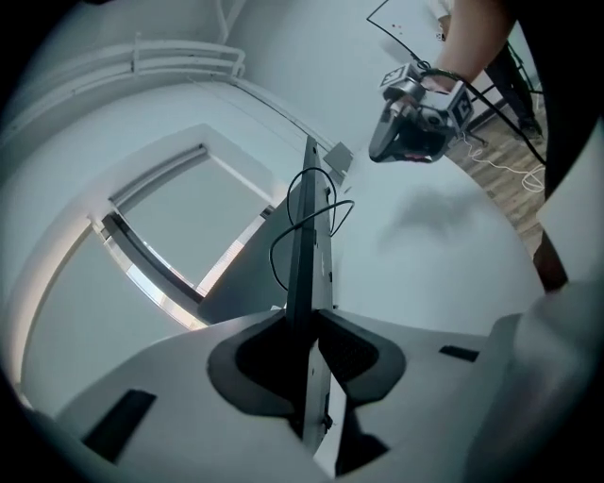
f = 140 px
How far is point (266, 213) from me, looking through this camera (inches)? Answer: roughly 39.5 in
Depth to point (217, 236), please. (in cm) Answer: roughly 67.0 cm
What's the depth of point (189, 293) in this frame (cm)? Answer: roughly 53.6 cm
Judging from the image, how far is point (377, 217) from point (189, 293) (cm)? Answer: roughly 82.8 cm
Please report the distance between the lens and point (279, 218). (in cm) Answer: roughly 58.8 cm
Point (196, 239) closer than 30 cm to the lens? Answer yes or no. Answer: no
